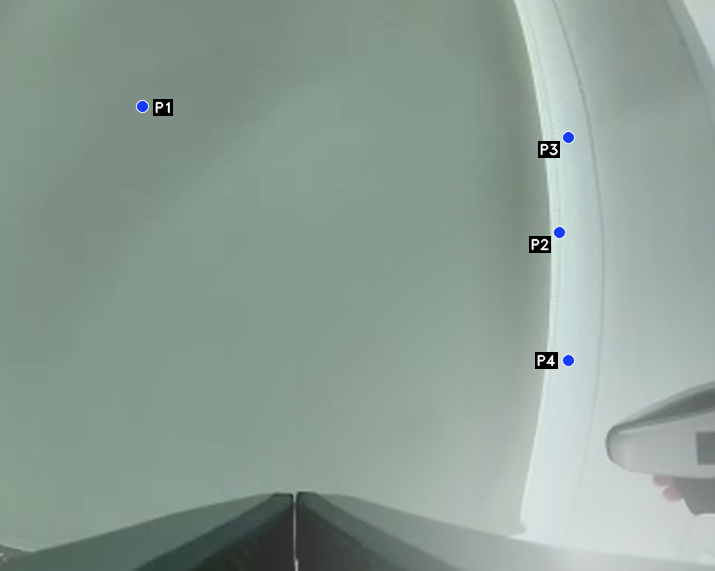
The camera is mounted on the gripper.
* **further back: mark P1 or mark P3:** mark P3
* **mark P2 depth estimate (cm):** 40.1
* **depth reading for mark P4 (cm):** 38.0
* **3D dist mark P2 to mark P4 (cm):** 15.6
